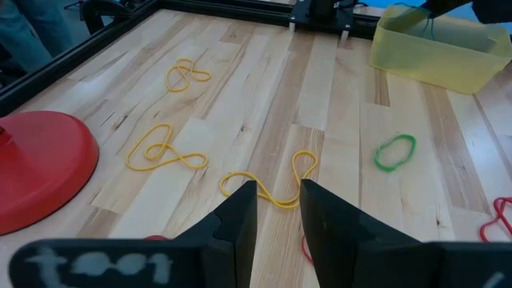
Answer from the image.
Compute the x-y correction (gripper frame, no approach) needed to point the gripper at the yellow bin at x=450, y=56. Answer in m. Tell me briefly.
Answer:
You'd move 0.276 meters to the right and 0.052 meters up.
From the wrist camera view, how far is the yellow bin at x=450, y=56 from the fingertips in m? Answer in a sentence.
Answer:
Measured at the fingertips, my distance to the yellow bin is 0.418 meters.
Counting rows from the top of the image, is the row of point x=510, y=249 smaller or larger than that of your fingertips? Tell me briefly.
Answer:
The row number is larger for point x=510, y=249.
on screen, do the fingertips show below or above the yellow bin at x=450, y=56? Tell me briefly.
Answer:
In the 2D image, the fingertips are below the yellow bin at x=450, y=56.
